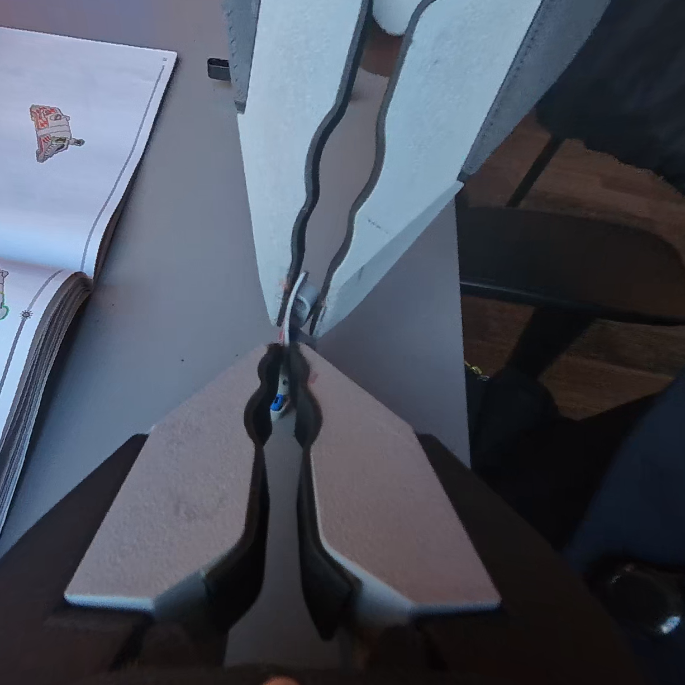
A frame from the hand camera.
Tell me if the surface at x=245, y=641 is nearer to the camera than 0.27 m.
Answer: Yes
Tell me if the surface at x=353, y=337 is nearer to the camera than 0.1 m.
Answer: No
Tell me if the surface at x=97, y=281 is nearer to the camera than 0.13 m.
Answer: No
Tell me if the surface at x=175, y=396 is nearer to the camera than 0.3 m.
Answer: Yes
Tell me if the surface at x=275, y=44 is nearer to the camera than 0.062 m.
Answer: No
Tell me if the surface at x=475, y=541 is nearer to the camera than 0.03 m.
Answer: No
